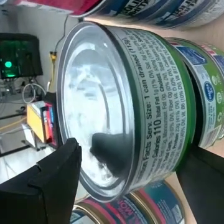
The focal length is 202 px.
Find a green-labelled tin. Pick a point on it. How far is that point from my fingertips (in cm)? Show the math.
Where the fingertips would meet: at (126, 149), depth ≈ 11.0 cm
Green-labelled tin: at (156, 100), depth ≈ 7.7 cm
Ahead = object depth − fingertip depth = 7.7 − 11.0 = -3.3 cm
Right of the fingertips ≈ 0.8 cm
Down from the fingertips ≈ -2.4 cm
Straight-line distance = √(ahead² + right² + down²) = √((-3.3)² + 0.8² + (-2.4)²) = 4.2 cm
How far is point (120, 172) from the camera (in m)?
0.085
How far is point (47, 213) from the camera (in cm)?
6.1
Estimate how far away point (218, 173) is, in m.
0.068
